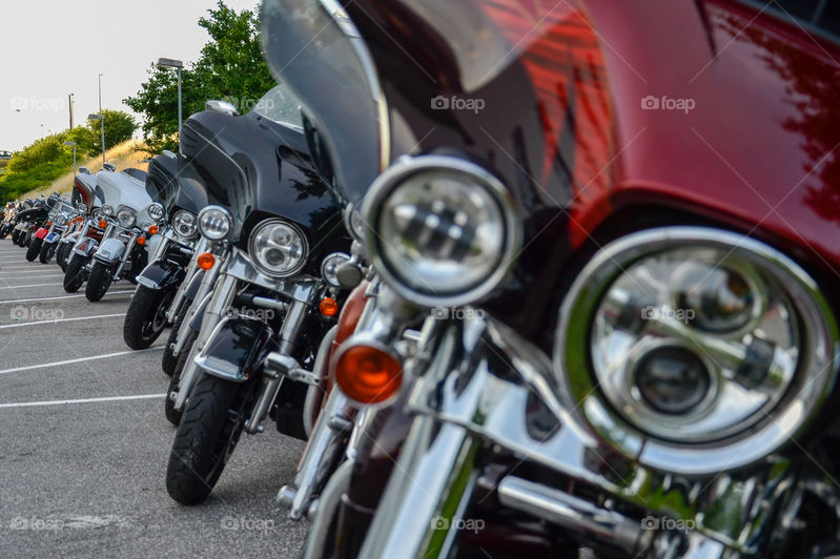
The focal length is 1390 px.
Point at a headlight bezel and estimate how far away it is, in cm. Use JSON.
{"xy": [735, 437], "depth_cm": 98.5}
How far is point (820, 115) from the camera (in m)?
0.987
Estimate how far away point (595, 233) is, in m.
1.015
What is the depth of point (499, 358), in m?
1.050
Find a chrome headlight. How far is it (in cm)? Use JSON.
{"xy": [696, 349], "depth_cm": 98.1}
